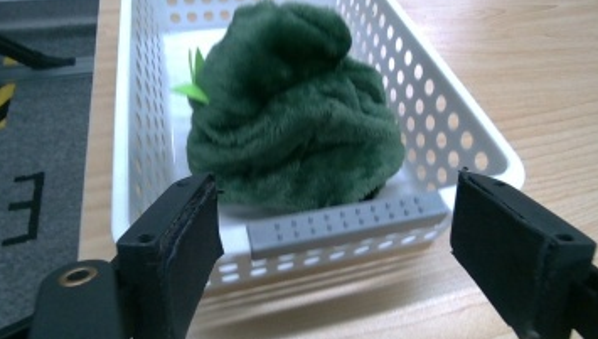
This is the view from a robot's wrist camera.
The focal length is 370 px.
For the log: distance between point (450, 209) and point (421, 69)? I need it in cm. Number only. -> 10.7
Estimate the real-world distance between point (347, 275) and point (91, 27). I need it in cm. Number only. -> 142.0
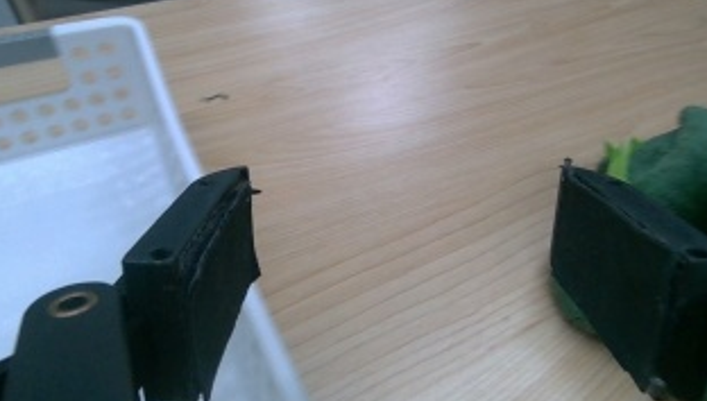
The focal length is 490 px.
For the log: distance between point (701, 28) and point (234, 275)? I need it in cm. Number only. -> 54.9
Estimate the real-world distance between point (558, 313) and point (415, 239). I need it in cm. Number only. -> 8.1
